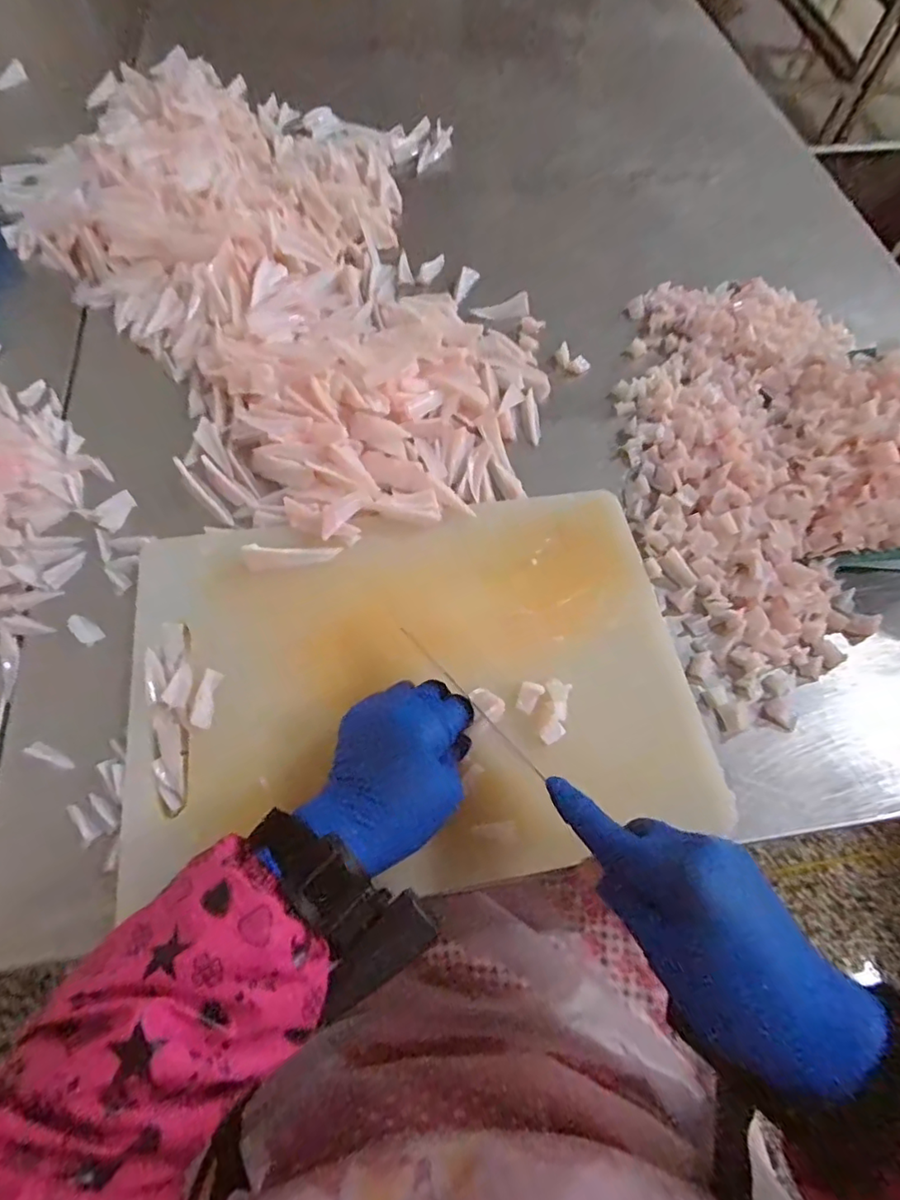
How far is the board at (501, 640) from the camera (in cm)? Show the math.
Endpoints: (119, 855), (733, 794)
Actual span ~ 42.7 cm
Apparent span = sqrt((733 - 119)**2 + (855 - 794)**2) = 617 px
Focal length ~ 560 px
Depth = focal length * actual span / apparent span = 560 * 42.7 / 617 = 38.8 cm
